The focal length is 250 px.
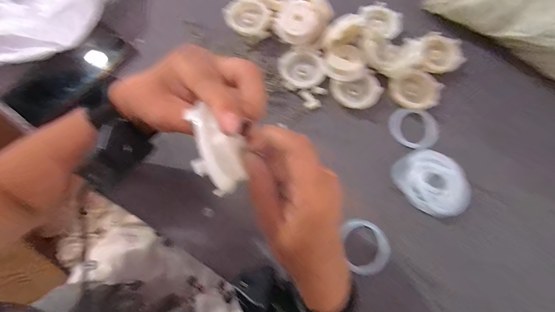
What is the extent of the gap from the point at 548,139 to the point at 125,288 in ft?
2.118

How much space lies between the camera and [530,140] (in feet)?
1.202

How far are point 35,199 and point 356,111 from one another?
1.262ft

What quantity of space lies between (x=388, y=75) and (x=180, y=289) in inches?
17.86

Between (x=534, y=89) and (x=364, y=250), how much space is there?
35.4 cm

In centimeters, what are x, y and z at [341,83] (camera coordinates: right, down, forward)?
(8.6, -9.8, 33.2)

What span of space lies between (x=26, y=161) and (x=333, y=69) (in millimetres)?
362

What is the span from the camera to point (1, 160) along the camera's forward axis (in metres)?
0.248

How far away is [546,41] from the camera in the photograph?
318mm

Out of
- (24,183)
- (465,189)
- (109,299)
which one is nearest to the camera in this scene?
(24,183)

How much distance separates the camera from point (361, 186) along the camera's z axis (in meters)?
0.339

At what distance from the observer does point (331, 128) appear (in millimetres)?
336

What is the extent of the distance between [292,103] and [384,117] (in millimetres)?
126

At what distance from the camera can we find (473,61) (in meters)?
0.390

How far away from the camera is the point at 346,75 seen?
332mm

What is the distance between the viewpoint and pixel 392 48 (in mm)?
357

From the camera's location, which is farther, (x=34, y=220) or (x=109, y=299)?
(x=109, y=299)

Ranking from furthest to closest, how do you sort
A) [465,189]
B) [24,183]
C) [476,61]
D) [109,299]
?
[476,61]
[109,299]
[465,189]
[24,183]

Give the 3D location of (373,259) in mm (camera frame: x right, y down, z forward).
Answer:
(108, 117, 279)

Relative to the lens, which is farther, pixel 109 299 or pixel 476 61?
pixel 476 61

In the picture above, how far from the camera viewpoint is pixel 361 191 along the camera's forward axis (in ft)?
1.108

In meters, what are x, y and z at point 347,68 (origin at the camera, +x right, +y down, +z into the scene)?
(0.093, -0.117, 0.332)

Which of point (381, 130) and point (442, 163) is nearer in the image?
point (442, 163)
